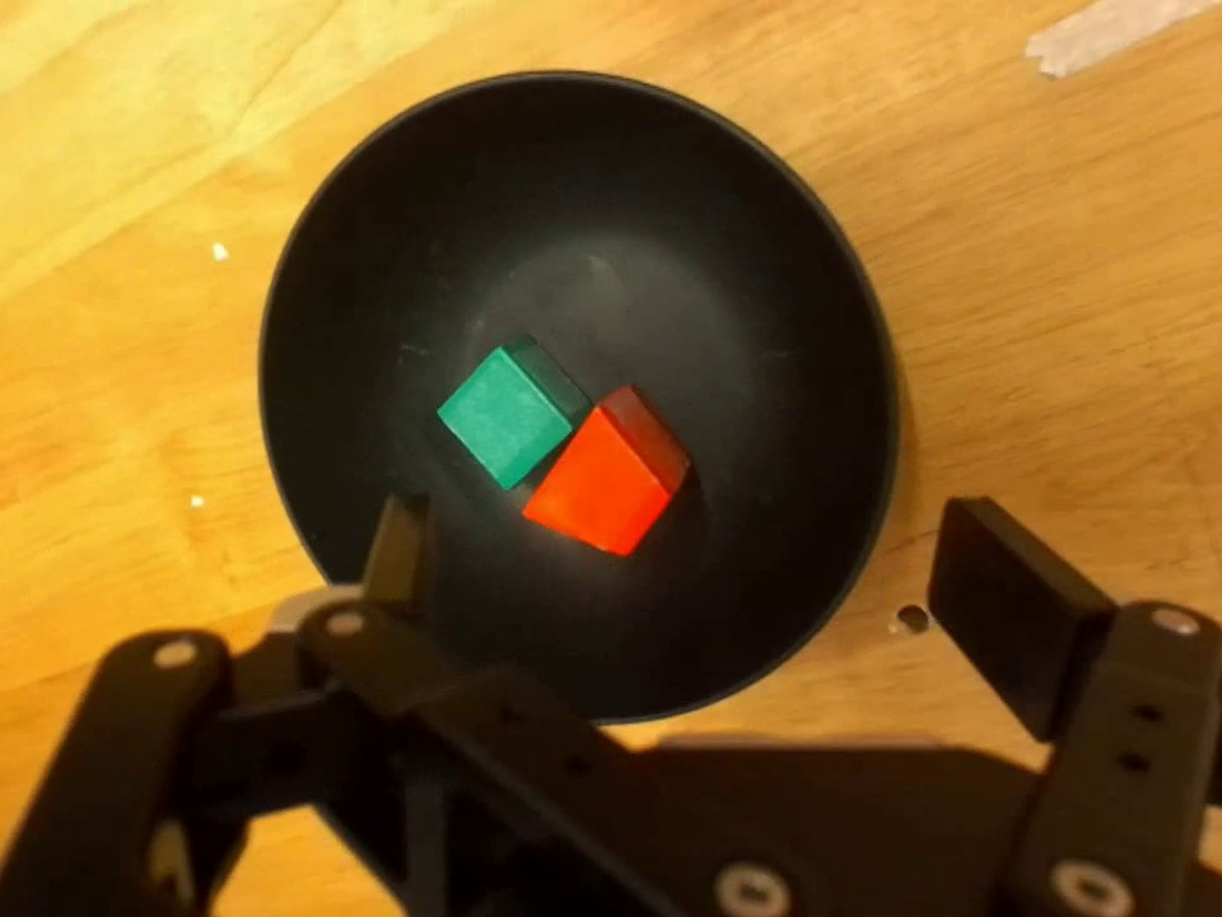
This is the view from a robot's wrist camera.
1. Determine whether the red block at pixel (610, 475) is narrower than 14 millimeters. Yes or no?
No.
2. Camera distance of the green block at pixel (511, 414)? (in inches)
The depth is 10.7 inches.
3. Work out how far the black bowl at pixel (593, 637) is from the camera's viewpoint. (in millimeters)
It's about 281 millimeters away.
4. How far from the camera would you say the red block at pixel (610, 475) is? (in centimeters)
The red block at pixel (610, 475) sits about 25.7 centimeters away.
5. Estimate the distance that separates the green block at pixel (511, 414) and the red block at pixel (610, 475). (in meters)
That's roughly 0.036 meters.
